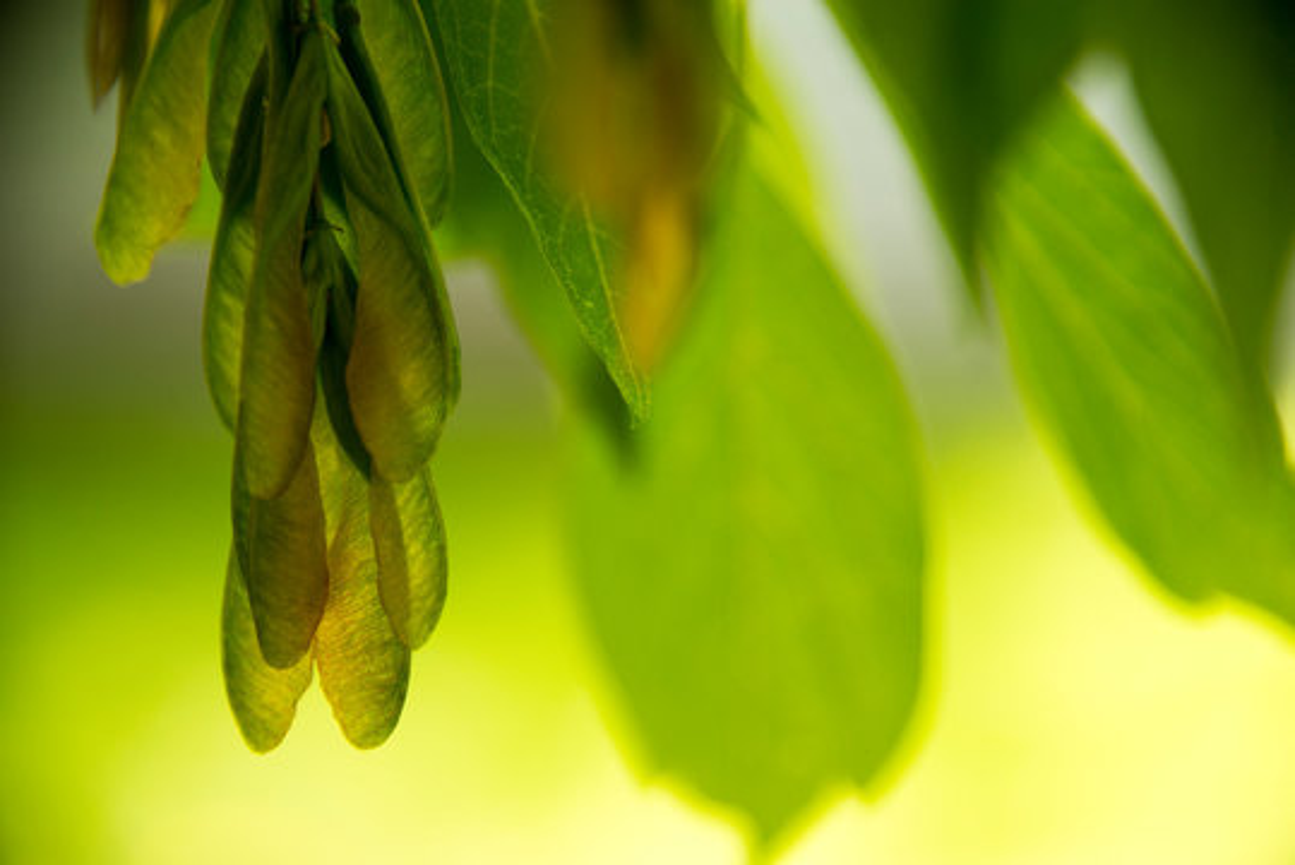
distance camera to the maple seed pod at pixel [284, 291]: 14 centimeters.
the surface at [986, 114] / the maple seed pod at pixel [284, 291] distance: 7 centimeters.
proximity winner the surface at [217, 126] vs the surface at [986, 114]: The surface at [217, 126].
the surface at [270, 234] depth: 14 centimeters.
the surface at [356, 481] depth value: 15 centimeters.
